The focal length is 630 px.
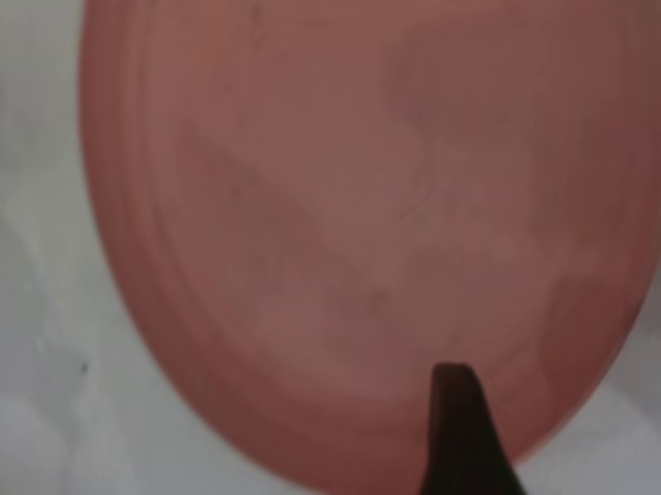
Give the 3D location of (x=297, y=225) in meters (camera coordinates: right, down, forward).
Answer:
(-0.009, -0.009, 0.213)

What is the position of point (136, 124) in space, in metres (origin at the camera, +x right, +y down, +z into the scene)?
(-0.076, -0.052, 0.257)

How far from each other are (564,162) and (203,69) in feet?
0.439

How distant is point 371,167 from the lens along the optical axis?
188mm

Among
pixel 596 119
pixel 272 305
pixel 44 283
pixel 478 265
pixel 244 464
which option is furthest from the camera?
pixel 44 283

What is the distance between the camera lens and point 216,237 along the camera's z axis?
0.793 feet

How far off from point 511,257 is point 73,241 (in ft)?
0.741

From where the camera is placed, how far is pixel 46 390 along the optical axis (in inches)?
14.35

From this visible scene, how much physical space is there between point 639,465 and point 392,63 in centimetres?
12.3

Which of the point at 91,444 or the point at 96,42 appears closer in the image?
the point at 96,42

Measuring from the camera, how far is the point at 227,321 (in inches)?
9.67

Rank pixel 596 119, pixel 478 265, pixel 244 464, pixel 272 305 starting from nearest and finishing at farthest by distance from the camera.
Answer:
pixel 596 119, pixel 478 265, pixel 272 305, pixel 244 464

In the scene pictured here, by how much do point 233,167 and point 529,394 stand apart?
0.126 m

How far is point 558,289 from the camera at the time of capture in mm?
159

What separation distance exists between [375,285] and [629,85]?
89mm

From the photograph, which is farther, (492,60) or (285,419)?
(285,419)

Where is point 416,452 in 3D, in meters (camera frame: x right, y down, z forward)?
(0.029, 0.062, 0.197)

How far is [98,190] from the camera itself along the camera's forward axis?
273 millimetres

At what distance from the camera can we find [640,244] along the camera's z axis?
145 mm

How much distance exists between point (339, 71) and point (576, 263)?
3.44 inches

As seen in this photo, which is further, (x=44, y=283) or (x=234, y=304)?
(x=44, y=283)

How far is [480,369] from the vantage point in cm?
17.8

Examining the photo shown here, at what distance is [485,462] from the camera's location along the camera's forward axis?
0.292 ft
